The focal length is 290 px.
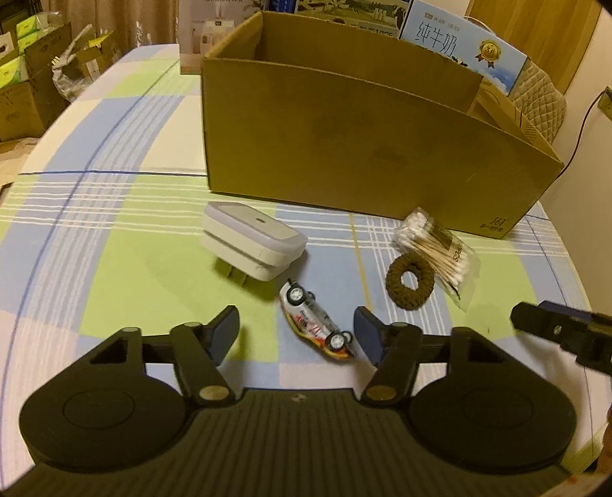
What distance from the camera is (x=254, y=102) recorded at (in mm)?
175

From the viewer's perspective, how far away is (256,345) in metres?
0.178

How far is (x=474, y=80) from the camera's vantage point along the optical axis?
30.8 centimetres

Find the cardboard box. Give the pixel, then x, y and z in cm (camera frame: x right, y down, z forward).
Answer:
(363, 153), at (4.9, -6.7, 20.4)

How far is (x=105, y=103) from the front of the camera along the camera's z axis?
0.322 meters

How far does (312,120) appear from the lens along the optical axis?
0.603 feet

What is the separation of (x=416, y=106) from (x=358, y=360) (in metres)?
0.178

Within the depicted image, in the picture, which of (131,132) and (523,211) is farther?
(131,132)

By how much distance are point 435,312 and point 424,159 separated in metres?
0.125

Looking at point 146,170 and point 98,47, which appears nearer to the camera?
point 146,170

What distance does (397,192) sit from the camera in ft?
0.772

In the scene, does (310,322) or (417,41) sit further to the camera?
(417,41)

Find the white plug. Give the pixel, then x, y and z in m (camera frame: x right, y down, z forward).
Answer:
[252,241], at (-0.026, 0.000, 0.162)

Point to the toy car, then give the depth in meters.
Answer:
(315,324), 0.167 meters

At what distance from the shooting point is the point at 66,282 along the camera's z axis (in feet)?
0.563

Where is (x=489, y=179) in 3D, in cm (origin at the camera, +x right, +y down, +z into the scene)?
(17.0, -5.6, 20.9)

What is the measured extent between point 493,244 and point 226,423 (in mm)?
331

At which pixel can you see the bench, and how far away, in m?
[115,267], 0.190 m

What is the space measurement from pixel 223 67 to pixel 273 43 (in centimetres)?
20.8

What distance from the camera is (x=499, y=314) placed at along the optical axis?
0.220m

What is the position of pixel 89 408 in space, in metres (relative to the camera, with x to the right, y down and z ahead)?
(-0.048, 0.038, 0.044)
